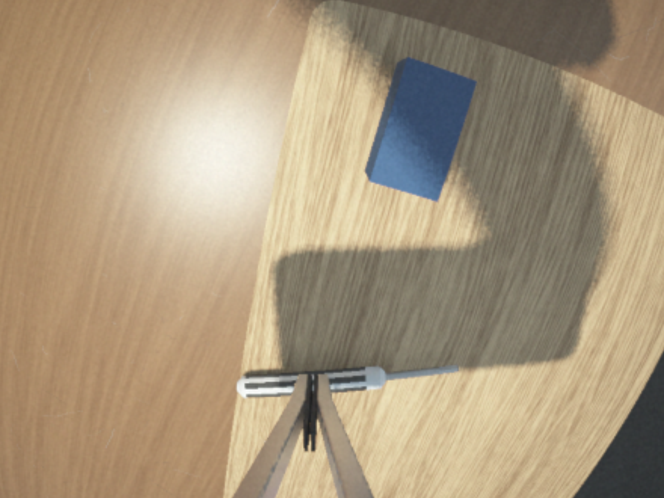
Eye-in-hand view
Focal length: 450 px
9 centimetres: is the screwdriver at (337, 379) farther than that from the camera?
Yep
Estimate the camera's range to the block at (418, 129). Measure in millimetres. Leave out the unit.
163
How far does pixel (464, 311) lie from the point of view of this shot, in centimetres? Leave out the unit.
21.8
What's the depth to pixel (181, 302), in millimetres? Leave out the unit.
217
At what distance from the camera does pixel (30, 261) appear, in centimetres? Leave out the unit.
21.0
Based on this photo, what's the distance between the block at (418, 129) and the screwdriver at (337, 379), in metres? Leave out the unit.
0.127
